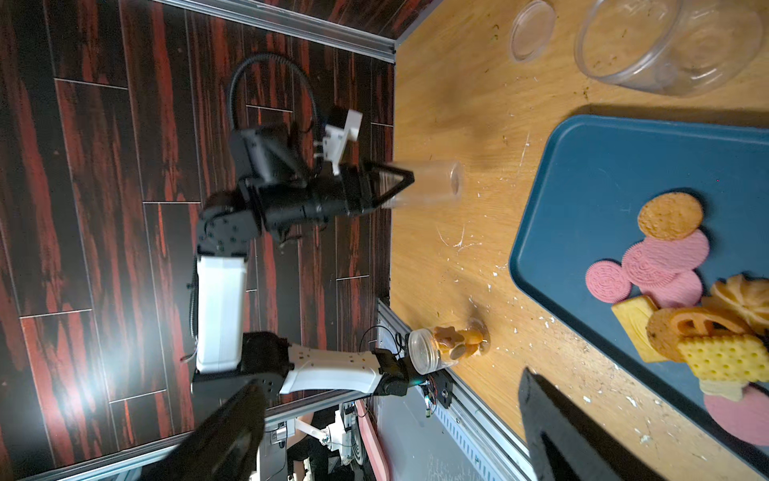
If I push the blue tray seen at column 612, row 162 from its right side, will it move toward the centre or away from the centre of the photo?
toward the centre

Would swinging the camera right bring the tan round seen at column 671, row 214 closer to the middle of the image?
yes

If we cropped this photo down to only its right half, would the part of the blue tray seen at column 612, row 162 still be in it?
yes

